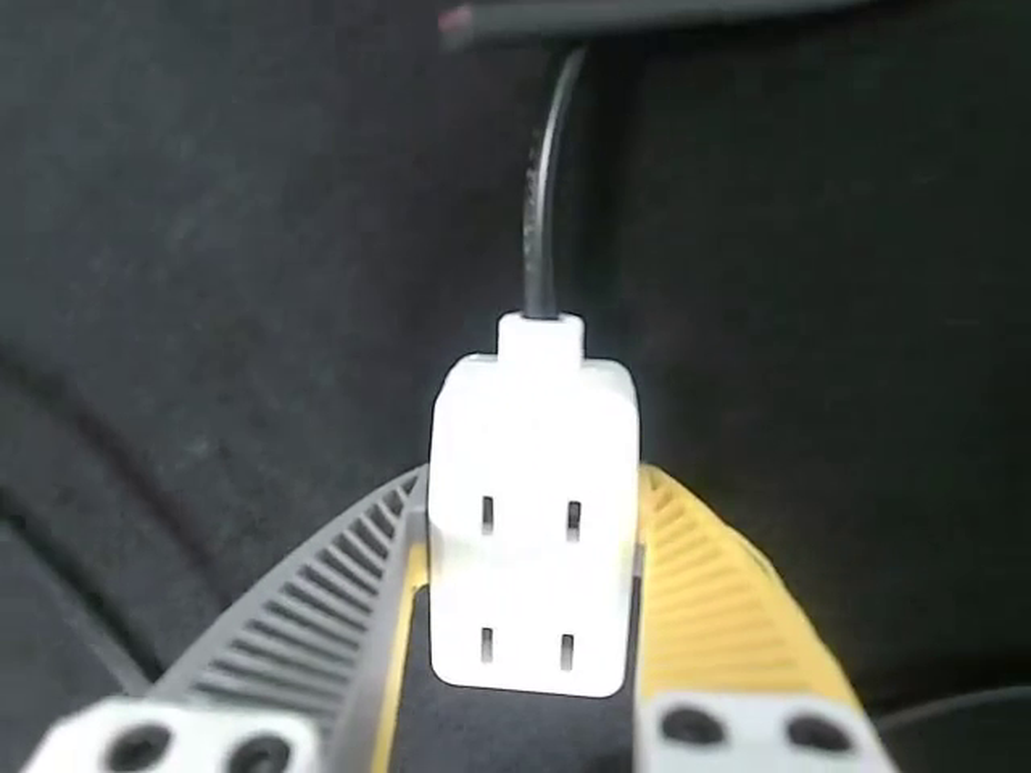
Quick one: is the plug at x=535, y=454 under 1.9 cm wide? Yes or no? No
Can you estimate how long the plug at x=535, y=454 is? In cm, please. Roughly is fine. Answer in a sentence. Taking its longest dimension, the plug at x=535, y=454 measures about 6 cm.
